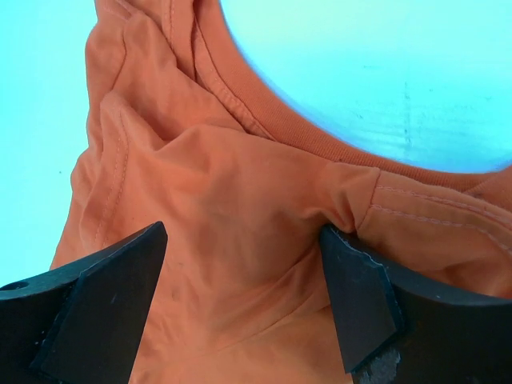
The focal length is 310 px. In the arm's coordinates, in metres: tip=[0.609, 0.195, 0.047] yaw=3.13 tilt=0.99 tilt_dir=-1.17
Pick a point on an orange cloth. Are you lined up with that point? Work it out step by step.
Orange cloth: pixel (196, 150)
Where the gripper would land if lowered straight down: (244, 231)
Gap right in the image ≈ -0.028 m
Gap up in the image ≈ 0.041 m
Image right, in the arm's axes = (cos(yaw), sin(yaw)) = (cos(3.13), sin(3.13)) = (-1.000, 0.012)
Image up, in the arm's axes = (-sin(yaw), cos(yaw)) = (-0.012, -1.000)
Move = gap right × image right + gap up × image up = -0.028 × (-1.000, 0.012) + 0.041 × (-0.012, -1.000) = (0.028, -0.041) m
New position = tip + move = (0.609, 0.195) + (0.028, -0.041) = (0.637, 0.154) m
Distance to move = √(0.028² + (-0.041)²) = 0.050 m
Lined up (within 0.02 m)? 0.050 ≥ 0.02, so no
